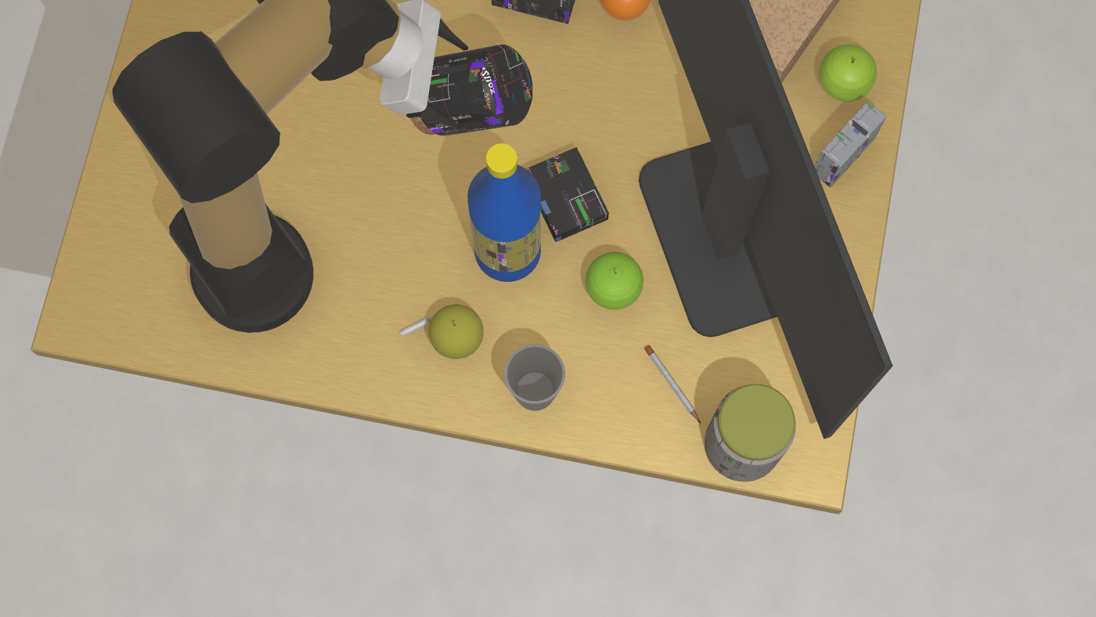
Input: How far off is the bottle at x=505, y=216 from whoever took this picture?
Output: About 172 cm from the camera.
Input: How far is the spot at x=214, y=517 from where the picture was taken?
Output: Looks like 256 cm.
Input: What's the depth to the spot at x=255, y=406?
Output: I'd say 260 cm.
Input: Looking at this photo, what's the depth of the jar at x=750, y=432?
Output: Estimated at 173 cm.
Input: What's the depth to the cup at x=535, y=376?
Output: It's about 188 cm away.
Input: Camera-to-box at x=849, y=143 range?
Output: That's 188 cm.
